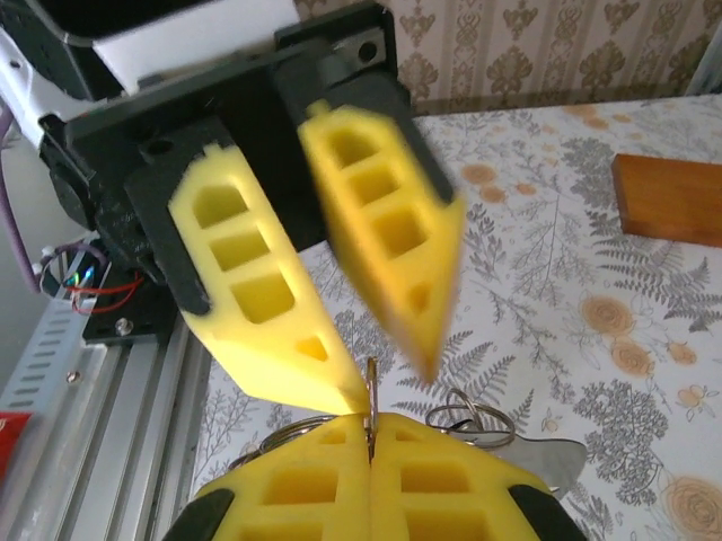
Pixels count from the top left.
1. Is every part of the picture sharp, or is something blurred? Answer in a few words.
The upper right gripper finger is blurred
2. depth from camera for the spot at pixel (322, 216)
142 millimeters
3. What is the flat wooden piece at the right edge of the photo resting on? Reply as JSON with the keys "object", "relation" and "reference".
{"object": "flat wooden piece", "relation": "on", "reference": "surface with a floral and fern pattern"}
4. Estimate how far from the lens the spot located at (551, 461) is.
275 millimeters
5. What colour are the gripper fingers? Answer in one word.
Yellow
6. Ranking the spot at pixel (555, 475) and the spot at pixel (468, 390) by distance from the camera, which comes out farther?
the spot at pixel (468, 390)
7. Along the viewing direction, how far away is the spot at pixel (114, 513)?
271 millimeters
